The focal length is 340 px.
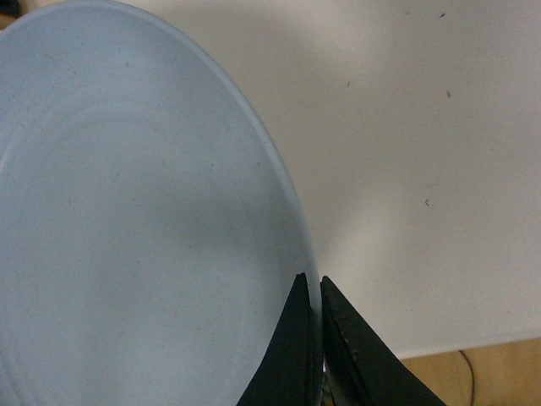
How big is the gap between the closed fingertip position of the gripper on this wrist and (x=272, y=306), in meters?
0.021

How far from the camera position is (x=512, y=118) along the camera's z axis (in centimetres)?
18.8

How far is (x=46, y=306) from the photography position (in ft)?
0.523

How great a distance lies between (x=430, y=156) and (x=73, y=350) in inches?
8.29

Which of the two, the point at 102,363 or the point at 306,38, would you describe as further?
the point at 306,38

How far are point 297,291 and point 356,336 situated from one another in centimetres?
2.0

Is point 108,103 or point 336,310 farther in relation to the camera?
point 108,103

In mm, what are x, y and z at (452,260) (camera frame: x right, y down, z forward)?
(103, 30, 189)

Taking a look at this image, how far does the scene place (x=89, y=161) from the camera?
146mm

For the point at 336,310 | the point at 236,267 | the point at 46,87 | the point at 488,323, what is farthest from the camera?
the point at 488,323

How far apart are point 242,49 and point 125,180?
0.115 m

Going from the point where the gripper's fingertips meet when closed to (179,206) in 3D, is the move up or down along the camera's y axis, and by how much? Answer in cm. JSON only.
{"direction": "up", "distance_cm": 2.3}

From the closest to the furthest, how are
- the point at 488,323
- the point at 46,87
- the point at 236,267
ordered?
the point at 236,267 < the point at 46,87 < the point at 488,323

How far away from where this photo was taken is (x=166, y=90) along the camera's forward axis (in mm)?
128

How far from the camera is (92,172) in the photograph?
0.478 ft

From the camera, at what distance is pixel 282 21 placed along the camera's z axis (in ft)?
0.663

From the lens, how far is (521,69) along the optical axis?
18.8 cm

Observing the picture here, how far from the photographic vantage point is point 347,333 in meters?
0.073

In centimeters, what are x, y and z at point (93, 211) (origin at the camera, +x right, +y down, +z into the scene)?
(-7.8, 0.2, 14.7)

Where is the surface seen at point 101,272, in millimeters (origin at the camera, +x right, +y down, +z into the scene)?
(-74, 29, 146)

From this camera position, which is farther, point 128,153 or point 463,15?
point 463,15

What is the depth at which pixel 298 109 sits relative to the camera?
20.0 centimetres

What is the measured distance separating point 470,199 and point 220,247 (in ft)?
0.487

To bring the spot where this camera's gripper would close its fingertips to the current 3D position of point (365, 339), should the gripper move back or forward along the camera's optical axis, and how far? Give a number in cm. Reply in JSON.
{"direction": "back", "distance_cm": 2.9}

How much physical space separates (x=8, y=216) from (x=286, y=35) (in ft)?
0.588

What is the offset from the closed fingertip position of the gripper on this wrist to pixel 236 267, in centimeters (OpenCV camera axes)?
(-2.0, -0.1, 2.1)
